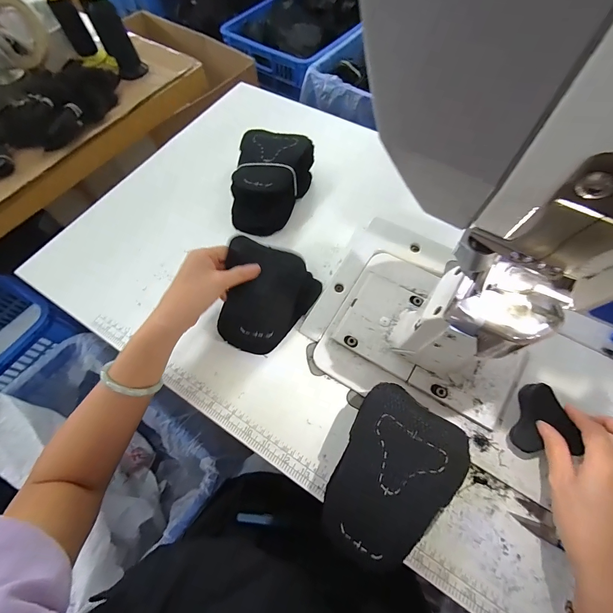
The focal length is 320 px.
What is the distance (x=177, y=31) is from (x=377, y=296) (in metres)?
1.31

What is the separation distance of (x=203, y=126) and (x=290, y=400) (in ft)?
1.64

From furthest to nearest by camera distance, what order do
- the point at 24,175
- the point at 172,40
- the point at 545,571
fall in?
the point at 172,40 → the point at 24,175 → the point at 545,571

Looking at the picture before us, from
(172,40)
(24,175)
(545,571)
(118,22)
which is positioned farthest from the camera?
(172,40)

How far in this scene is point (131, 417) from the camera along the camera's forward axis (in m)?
0.36

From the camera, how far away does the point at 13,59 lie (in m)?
0.58

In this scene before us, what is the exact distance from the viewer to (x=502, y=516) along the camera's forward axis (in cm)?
31.7

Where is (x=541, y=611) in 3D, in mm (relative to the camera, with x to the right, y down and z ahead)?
(211, 273, 287)

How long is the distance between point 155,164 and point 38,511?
1.588 ft

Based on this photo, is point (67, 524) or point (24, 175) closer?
point (67, 524)

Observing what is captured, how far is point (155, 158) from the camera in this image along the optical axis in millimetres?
537

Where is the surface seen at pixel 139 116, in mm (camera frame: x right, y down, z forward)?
(-330, -376, 633)

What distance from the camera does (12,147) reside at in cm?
56.7

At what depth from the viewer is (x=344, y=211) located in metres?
0.50

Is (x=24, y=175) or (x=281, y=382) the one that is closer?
(x=281, y=382)

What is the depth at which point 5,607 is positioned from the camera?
0.582 ft

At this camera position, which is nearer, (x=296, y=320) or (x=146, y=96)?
(x=296, y=320)

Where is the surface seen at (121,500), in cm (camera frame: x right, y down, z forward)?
(-32.9, 34.4, 56.9)

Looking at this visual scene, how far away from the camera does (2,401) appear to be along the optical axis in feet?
1.70

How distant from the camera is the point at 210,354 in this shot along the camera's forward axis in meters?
0.40

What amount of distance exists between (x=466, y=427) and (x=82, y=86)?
0.79 meters

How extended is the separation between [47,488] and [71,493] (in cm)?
2.2

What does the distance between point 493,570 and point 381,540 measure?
0.419 ft
